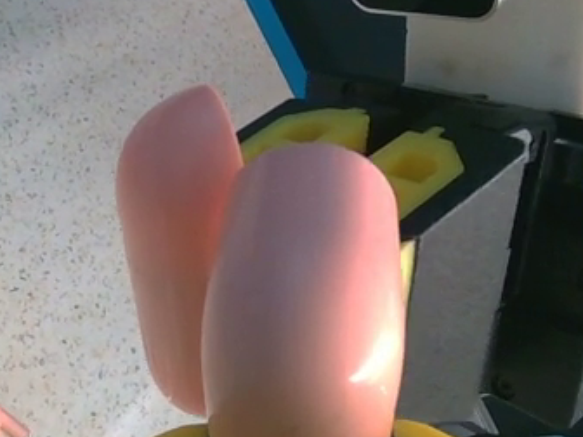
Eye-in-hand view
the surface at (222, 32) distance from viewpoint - 58.0 cm
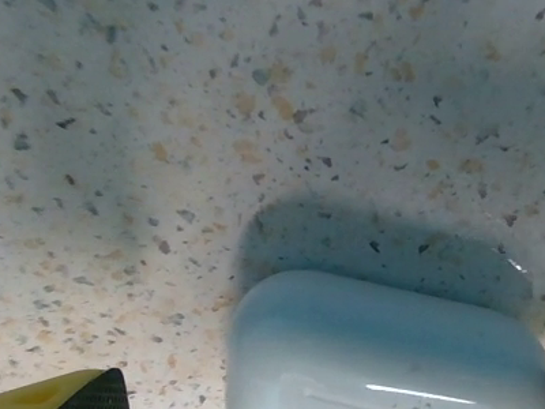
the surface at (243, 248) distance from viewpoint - 10.8 cm
